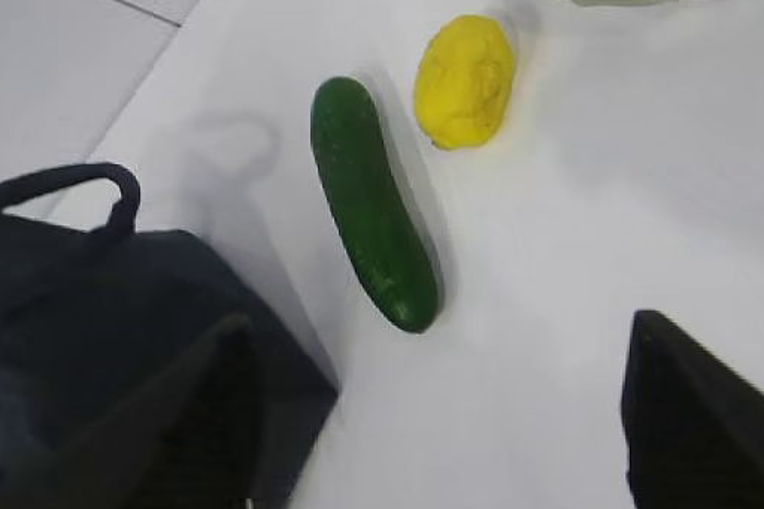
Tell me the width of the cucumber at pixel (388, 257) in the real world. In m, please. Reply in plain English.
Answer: The physical width of the cucumber at pixel (388, 257) comes out to 0.038 m.
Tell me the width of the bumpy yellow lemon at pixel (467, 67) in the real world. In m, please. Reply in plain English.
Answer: The physical width of the bumpy yellow lemon at pixel (467, 67) comes out to 0.047 m.
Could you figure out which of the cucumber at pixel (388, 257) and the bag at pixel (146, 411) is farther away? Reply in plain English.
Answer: For the cucumber at pixel (388, 257) versus the bag at pixel (146, 411), the deeper object is the cucumber.
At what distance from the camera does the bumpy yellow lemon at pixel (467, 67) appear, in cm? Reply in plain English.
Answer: The estimated depth of the bumpy yellow lemon at pixel (467, 67) from the camera is 35.4 cm.
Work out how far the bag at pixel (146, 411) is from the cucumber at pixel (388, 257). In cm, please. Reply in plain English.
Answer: Measured point to point, the bag at pixel (146, 411) and the cucumber at pixel (388, 257) are 28.5 cm apart.
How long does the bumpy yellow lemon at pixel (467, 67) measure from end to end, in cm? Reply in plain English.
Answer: The overall length of the bumpy yellow lemon at pixel (467, 67) works out to 6.6 cm.
